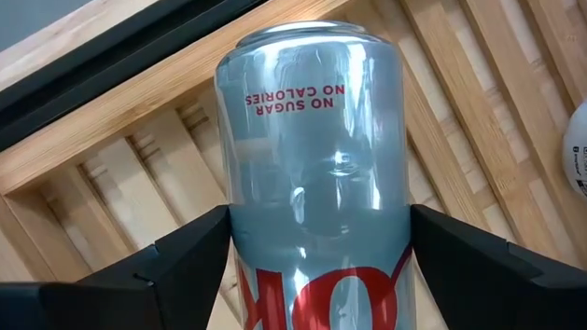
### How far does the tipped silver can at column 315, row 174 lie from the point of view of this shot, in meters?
0.081 meters

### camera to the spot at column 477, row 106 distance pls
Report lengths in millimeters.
116 millimeters

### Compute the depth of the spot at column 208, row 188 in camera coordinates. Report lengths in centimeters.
11.7 centimeters

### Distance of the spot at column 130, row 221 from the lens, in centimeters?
11.8 centimeters

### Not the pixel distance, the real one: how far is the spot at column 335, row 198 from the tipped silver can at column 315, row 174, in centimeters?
0.8 centimeters

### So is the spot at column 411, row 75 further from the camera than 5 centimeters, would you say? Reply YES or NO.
YES

